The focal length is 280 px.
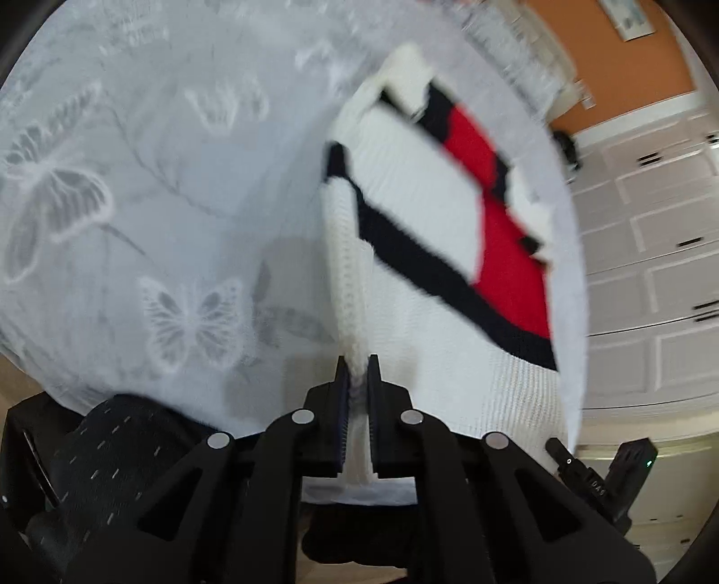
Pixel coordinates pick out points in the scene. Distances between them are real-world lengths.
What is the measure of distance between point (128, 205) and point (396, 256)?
22.4cm

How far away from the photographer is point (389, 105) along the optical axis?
279 mm

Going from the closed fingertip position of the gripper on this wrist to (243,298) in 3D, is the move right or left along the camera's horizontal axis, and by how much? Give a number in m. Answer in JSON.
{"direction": "left", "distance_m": 0.077}

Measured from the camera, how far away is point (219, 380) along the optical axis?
0.515 ft

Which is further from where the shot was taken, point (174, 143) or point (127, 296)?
point (174, 143)

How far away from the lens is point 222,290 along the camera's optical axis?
0.549 feet

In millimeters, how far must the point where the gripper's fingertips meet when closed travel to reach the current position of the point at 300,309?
83

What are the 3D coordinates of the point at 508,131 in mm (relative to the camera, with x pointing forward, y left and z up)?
(604, -422, 460)

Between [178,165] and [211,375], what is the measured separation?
0.151 m

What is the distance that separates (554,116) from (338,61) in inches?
73.76

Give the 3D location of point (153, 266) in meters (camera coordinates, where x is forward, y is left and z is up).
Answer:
(0.141, 0.132, 0.017)

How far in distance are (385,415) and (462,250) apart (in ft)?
0.883

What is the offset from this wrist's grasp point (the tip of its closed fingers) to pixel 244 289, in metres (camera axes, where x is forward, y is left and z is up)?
(0.046, 0.077, 0.037)

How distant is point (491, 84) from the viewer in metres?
0.685

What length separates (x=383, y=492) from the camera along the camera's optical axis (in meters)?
0.212

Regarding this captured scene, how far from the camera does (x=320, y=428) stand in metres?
0.077

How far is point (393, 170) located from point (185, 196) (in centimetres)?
19.8

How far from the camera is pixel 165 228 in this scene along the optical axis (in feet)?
0.485

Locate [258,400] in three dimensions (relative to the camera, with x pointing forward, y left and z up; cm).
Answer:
(16.9, 6.8, -7.3)

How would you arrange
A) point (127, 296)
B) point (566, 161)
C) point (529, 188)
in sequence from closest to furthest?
point (127, 296) → point (529, 188) → point (566, 161)

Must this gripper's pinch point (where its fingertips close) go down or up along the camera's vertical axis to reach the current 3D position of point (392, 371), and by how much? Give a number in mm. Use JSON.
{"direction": "down", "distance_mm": 32}

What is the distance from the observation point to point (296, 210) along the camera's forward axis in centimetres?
20.8

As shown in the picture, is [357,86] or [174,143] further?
[357,86]

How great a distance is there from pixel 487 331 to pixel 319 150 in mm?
279

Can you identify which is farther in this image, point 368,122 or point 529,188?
point 529,188

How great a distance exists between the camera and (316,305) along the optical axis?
20.5cm

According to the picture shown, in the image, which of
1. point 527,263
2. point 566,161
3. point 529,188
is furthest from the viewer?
point 566,161
